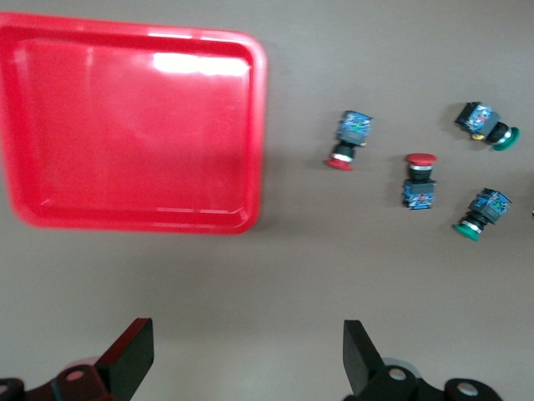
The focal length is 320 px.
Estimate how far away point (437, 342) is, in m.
0.58
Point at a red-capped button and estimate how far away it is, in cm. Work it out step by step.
Pixel: (418, 159)
Edge pixels: (407, 159), (436, 159)
Size in the image = 436 − 407 = 29 px
Actual size ≈ 3.8 cm
Depth = focal length × actual size ÷ size in the image = 320 × 3.8 ÷ 29 = 41.9 cm
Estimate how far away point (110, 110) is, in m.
0.43
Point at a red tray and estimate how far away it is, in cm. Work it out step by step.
Pixel: (132, 121)
Edge pixels: (125, 229), (134, 24)
Size in the image = √((134 − 125)² + (229 − 24)²) = 205 px
Actual size ≈ 25.9 cm
Depth = focal length × actual size ÷ size in the image = 320 × 25.9 ÷ 205 = 40.4 cm
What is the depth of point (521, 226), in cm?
52.0
